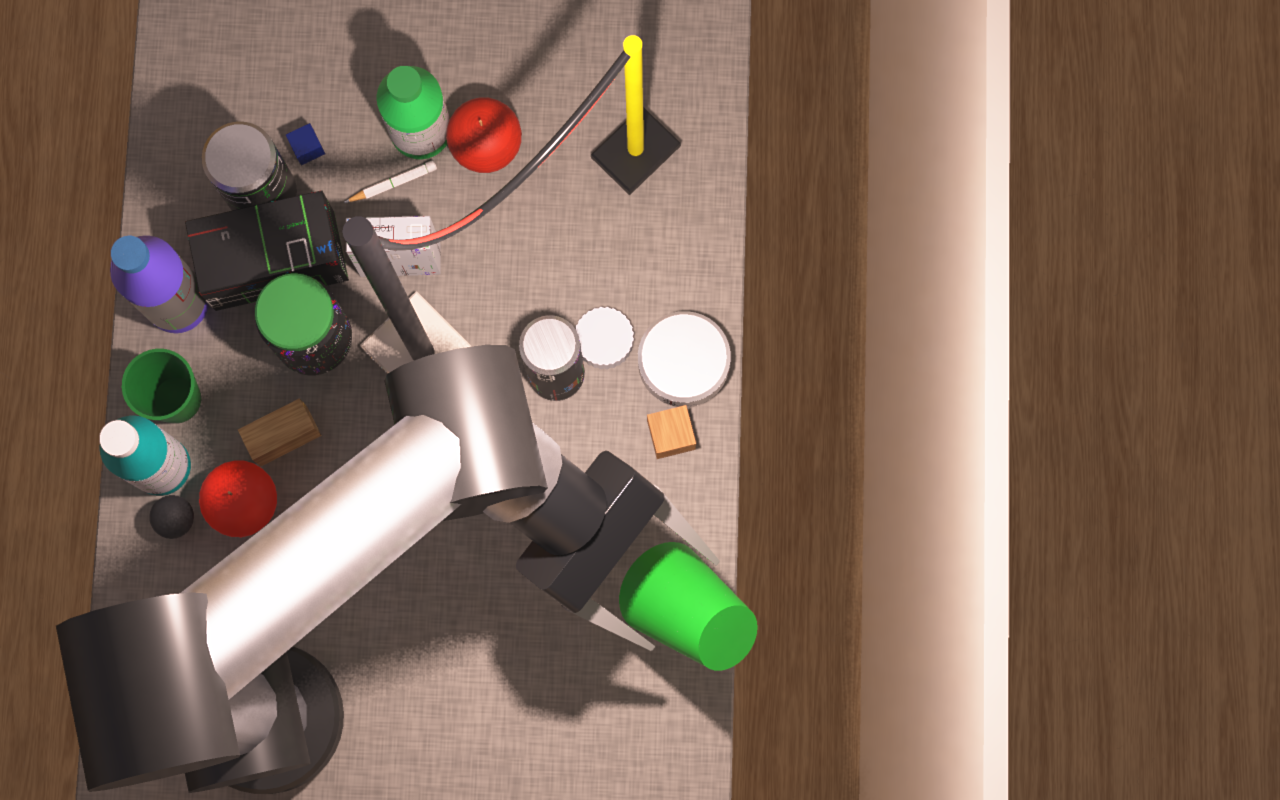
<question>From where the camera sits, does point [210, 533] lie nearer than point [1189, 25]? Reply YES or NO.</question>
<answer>YES.</answer>
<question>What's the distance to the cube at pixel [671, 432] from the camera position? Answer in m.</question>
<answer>Roughly 1.93 m.</answer>
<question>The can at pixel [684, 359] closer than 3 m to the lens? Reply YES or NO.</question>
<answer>YES.</answer>
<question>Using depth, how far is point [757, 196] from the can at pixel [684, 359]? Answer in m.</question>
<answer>Roughly 1.05 m.</answer>
